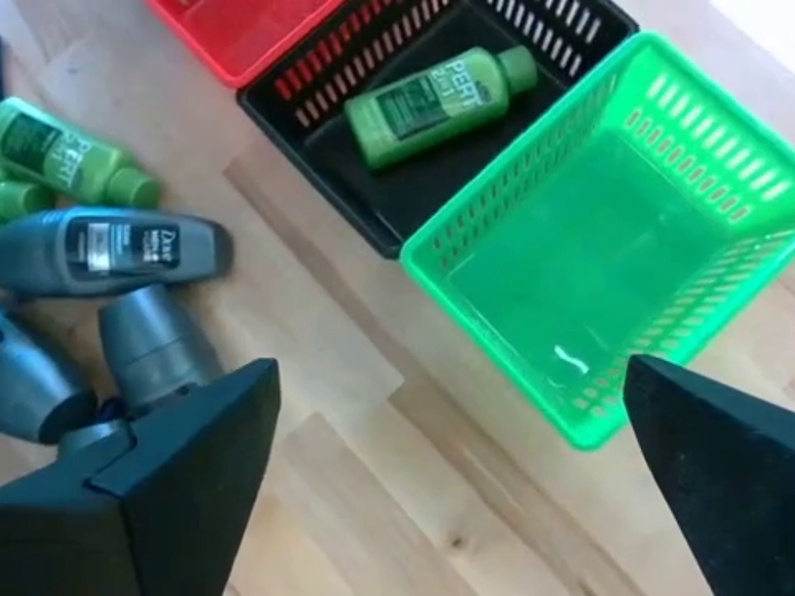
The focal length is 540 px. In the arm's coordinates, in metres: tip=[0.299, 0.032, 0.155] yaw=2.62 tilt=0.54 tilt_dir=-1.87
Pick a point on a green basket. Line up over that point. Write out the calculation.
Green basket: pixel (749, 191)
Where the gripper would land: (478, 388)
Offset right in the image ≈ 0.127 m
Offset up in the image ≈ 0.090 m
Image right, in the arm's axes = (cos(yaw), sin(yaw)) = (cos(2.62), sin(2.62)) = (-0.867, 0.498)
Image up, in the arm's axes = (-sin(yaw), cos(yaw)) = (-0.498, -0.867)
Move = offset right × image right + offset up × image up = 0.127 × (-0.867, 0.498) + 0.090 × (-0.498, -0.867) = (-0.155, -0.015) m
Target = tip + move = (0.299, 0.032) + (-0.155, -0.015) = (0.144, 0.017) m
Distance to move = √((-0.155)² + (-0.015)²) = 0.156 m
Lined up before moving (within 0.02 m)? 0.156 ≥ 0.02, so no
